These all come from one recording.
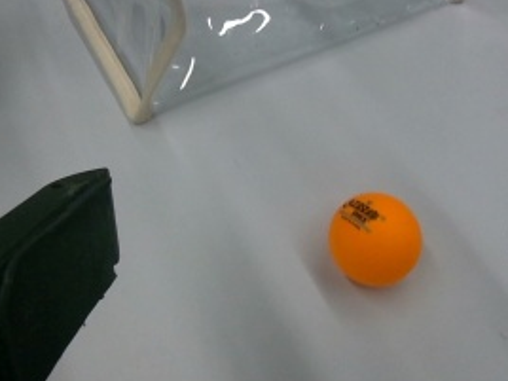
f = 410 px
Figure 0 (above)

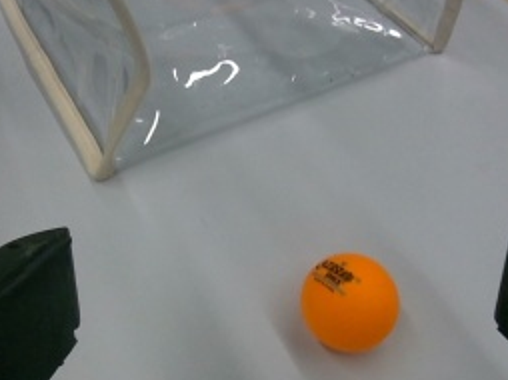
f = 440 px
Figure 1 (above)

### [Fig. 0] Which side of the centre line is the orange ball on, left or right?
right

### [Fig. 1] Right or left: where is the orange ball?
right

